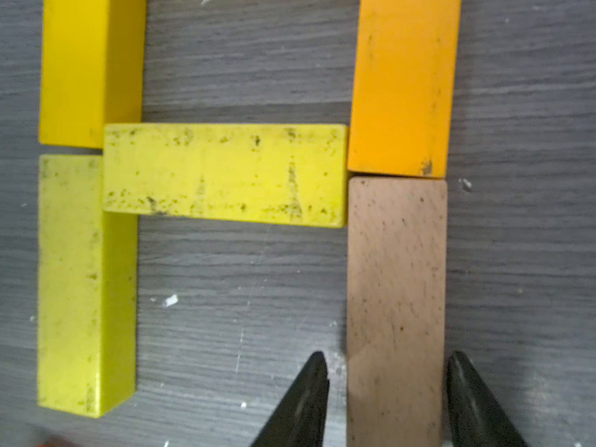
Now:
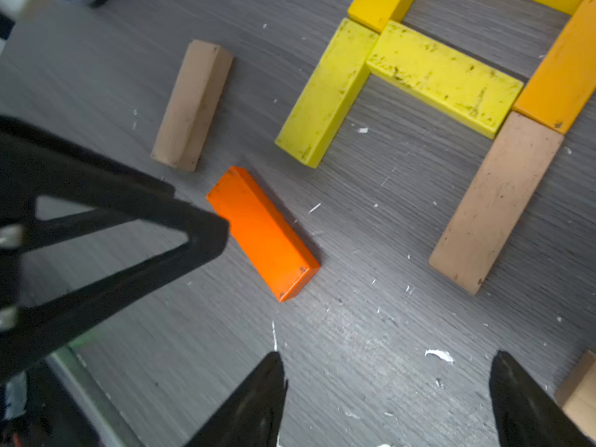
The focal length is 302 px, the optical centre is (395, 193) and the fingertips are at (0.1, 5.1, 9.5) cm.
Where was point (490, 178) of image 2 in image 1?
[370, 306]
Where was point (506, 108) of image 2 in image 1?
[339, 180]
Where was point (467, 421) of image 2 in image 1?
out of view
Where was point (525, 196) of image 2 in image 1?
[436, 310]
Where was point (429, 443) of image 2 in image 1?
out of view
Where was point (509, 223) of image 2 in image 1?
[433, 364]
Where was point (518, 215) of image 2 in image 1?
[441, 344]
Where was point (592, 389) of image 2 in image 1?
out of view
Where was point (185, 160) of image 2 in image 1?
out of view
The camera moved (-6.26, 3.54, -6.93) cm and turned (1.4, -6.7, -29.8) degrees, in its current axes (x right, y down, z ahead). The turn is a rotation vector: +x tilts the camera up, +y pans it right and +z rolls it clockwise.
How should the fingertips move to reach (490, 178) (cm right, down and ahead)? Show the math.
In image 1: (370, 306)
Lens distortion: small
Without the rotation = (370, 306) rotated by (-1.4, 6.7, 29.8) degrees = (349, 294)
Disparity in x = 349 − 490 = -141 px
Pixels from centre = 349 − 395 = -46 px
Depth = (focal length × move right − pixels from centre × move ahead) / disparity = (302 × (-6.26) − (-46) × (-6.93)) / (-141) = (-1890.52 − 318.78) / (-141) = -2209.3 / (-141) = 15.7 cm
Right of the camera = (x − centre x) × depth / focal length = (490 − 395) × 15.7 / 302 = 4.9 cm
Down from the camera = (y − centre y) × depth / focal length = (178 − 193) × 15.7 / 302 = -0.8 cm
Offset = (right, down, depth) − fingertips = (4.9, -0.8, 15.7) − (0.1, 5.1, 9.5) = (4.8, -5.9, 6.2) cm
Between the fingers? no
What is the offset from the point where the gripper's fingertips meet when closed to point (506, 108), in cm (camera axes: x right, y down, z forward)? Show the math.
In image 1: (339, 180)
Lens distortion: small
Without the rotation = (339, 180) rotated by (-1.4, 6.7, 29.8) degrees = (385, 170)
Disparity in x = 385 − 506 = -121 px
Pixels from centre = 385 − 395 = -10 px
Depth = (focal length × move right − pixels from centre × move ahead) / disparity = (302 × (-6.26) − (-10) × (-6.93)) / (-121) = (-1890.52 − 69.3) / (-121) = -1959.82 / (-121) = 16.2 cm
Right of the camera ≈ 6.0 cm
Down from the camera ≈ -4.2 cm
Offset = (right, down, depth) − fingertips = (6.0, -4.2, 16.2) − (0.1, 5.1, 9.5) = (5.9, -9.3, 6.7) cm
Between the fingers? no
